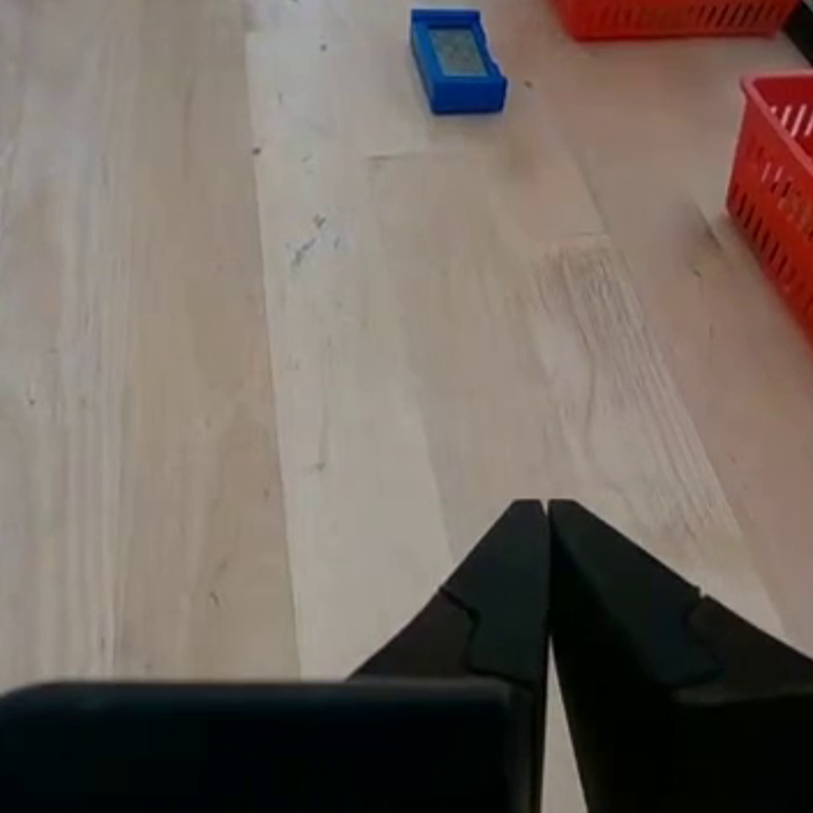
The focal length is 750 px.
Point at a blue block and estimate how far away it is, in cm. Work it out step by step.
Pixel: (463, 81)
Edge pixels: (417, 63), (491, 59)
Size in pixels = √((491 - 417)² + (63 - 59)²) = 74 px
True size ≈ 3.6 cm
Depth = focal length × true size / size in pixels = 750 × 3.6 / 74 = 36.5 cm
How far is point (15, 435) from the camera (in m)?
0.232
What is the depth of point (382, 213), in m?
0.307
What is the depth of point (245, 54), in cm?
35.9
